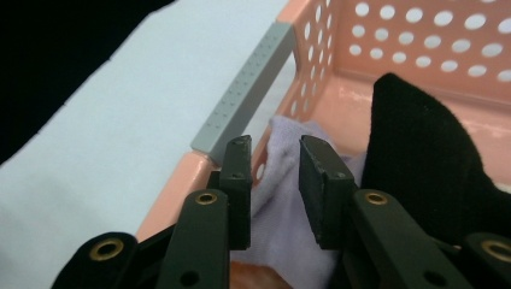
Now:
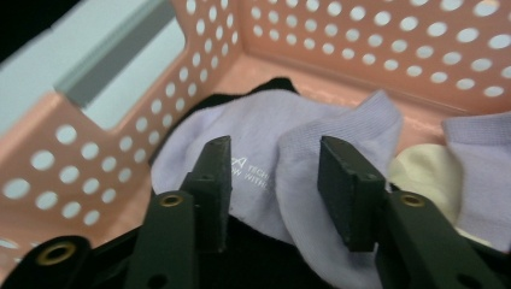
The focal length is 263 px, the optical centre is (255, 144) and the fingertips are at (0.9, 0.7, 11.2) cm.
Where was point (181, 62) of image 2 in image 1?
[293, 95]
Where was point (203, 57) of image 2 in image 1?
[307, 86]
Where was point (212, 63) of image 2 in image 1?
[313, 90]
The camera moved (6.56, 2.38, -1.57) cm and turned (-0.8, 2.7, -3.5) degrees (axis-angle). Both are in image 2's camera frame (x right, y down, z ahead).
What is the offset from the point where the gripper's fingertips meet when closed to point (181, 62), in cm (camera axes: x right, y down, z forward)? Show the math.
Same point in image 1: (293, 95)
Lens distortion: small
With the camera's turn undone = (293, 95) rotated by (0.8, -2.7, 3.5) degrees = (284, 94)
Shift in x = 284 - 181 = 103 px
Pixels from centre = 284 - 255 = 29 px
Depth = (focal length · move right - pixels from centre · move ahead) / shift = (263 · 6.56 - 29 · (-1.57)) / 103 = (1725.28 - (-45.53)) / 103 = 1770.81 / 103 = 17.2 cm
Right of the camera = (x - centre x) · depth / focal length = (181 - 255) · 17.2 / 263 = -4.8 cm
Down from the camera = (y - centre y) · depth / focal length = (62 - 144) · 17.2 / 263 = -5.4 cm
Offset = (right, down, depth) - fingertips = (-4.8, -5.4, 17.2) - (0.9, 0.7, 11.2) = (-5.7, -6.1, 6.0) cm
Would closing now pinch that exact spot? no
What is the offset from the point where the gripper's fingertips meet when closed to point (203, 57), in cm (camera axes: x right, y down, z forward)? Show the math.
Same point in image 1: (307, 86)
Lens distortion: small
With the camera's turn undone = (307, 86) rotated by (0.8, -2.7, 3.5) degrees = (298, 86)
Shift in x = 298 - 203 = 95 px
Pixels from centre = 298 - 255 = 43 px
Depth = (focal length · move right - pixels from centre · move ahead) / shift = (263 · 6.56 - 43 · (-1.57)) / 95 = (1725.28 - (-67.51)) / 95 = 1792.79 / 95 = 18.9 cm
Right of the camera = (x - centre x) · depth / focal length = (203 - 255) · 18.9 / 263 = -3.7 cm
Down from the camera = (y - centre y) · depth / focal length = (57 - 144) · 18.9 / 263 = -6.3 cm
Offset = (right, down, depth) - fingertips = (-3.7, -6.3, 18.9) - (0.9, 0.7, 11.2) = (-4.6, -7.0, 7.7) cm
Would closing now pinch that exact spot? no
